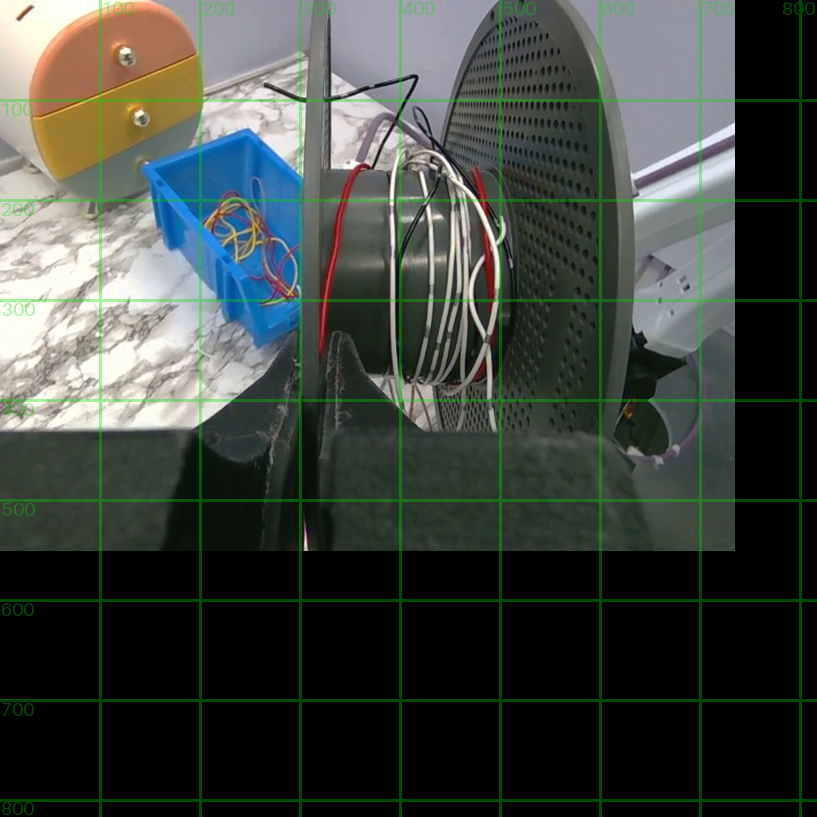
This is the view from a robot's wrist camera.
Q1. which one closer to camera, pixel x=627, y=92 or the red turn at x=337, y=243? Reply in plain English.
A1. Depth-wise, of pixel x=627, y=92 and the red turn at x=337, y=243, the nearer is the red turn at x=337, y=243.

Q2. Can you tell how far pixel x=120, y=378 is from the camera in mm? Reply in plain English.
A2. From the viewpoint of this photo, pixel x=120, y=378 is 517 millimetres away.

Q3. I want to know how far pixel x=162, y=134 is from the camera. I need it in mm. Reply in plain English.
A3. The camera sees pixel x=162, y=134 at a depth of 632 millimetres.

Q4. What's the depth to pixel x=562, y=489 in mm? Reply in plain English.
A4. The distance from the camera to pixel x=562, y=489 comes out to 32 millimetres.

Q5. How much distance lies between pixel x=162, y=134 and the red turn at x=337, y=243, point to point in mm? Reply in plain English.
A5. Measured point to point, pixel x=162, y=134 and the red turn at x=337, y=243 are 572 millimetres apart.

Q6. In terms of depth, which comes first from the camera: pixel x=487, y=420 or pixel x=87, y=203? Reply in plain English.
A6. Weighing pixel x=487, y=420 against pixel x=87, y=203 for camera distance, the nearer is pixel x=487, y=420.

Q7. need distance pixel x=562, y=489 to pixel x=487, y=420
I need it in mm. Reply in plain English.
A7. The direct distance between pixel x=562, y=489 and pixel x=487, y=420 works out to 145 millimetres.

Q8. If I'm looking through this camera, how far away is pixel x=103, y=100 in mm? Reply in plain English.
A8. In camera coordinates, pixel x=103, y=100 has a depth of 536 millimetres.

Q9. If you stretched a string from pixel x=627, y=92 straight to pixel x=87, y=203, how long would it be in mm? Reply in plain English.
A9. The estimated distance from pixel x=87, y=203 to pixel x=627, y=92 is 756 millimetres.

